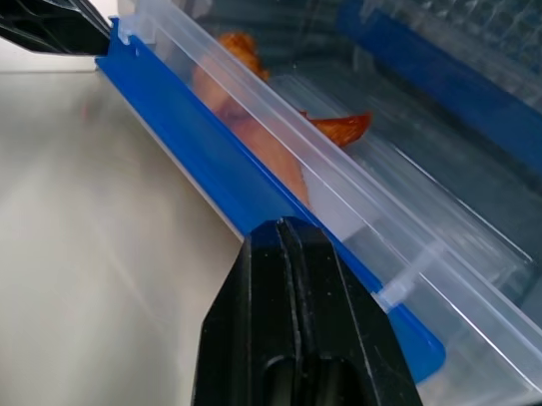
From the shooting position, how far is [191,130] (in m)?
0.141

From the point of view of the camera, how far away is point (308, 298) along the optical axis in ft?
0.207

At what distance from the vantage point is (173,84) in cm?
14.4

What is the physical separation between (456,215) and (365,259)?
0.149 metres

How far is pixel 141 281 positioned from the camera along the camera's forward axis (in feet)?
0.563

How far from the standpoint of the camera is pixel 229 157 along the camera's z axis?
0.132 meters

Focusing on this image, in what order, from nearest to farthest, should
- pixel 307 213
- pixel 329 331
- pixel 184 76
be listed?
pixel 329 331 < pixel 307 213 < pixel 184 76

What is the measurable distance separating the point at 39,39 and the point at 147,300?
0.114 m

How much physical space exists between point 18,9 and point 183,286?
0.125 metres

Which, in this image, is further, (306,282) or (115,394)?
(115,394)

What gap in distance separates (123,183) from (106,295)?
6.9cm

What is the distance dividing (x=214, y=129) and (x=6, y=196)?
11.5cm

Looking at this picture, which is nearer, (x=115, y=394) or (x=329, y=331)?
(x=329, y=331)

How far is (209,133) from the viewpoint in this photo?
5.38 inches

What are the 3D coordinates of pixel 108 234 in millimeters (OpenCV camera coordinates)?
(-76, 15, 183)

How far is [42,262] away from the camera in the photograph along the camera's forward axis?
162mm

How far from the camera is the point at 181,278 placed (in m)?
0.179

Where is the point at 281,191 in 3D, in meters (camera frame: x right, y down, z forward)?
(0.003, -0.004, 0.118)

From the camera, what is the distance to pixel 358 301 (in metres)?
0.065

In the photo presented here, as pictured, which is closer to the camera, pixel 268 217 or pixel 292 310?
pixel 292 310

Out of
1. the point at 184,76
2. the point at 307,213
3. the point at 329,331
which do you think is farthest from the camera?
the point at 184,76

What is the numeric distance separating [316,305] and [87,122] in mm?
215

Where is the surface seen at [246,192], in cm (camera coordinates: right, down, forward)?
(-0.8, -0.4, 12.7)
